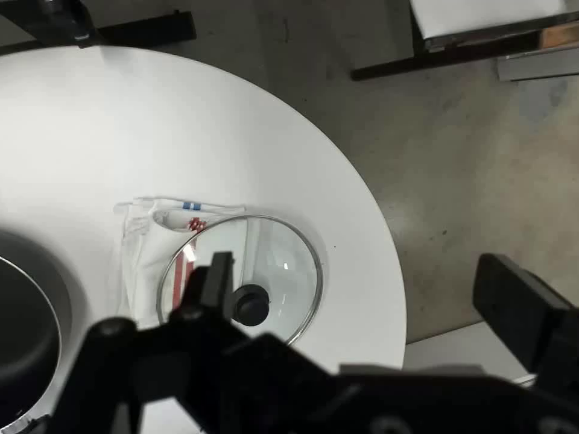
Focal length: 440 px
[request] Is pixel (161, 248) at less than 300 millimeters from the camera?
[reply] No
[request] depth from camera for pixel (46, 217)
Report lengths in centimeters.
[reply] Depth: 57.4 centimeters.
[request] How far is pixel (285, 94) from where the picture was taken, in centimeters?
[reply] Estimated at 139.6 centimeters.
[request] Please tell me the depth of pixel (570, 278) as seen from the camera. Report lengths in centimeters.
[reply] It's roughly 184.1 centimeters from the lens.
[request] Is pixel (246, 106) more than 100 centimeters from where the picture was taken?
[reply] No
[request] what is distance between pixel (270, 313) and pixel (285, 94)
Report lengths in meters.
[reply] I get 0.896 meters.
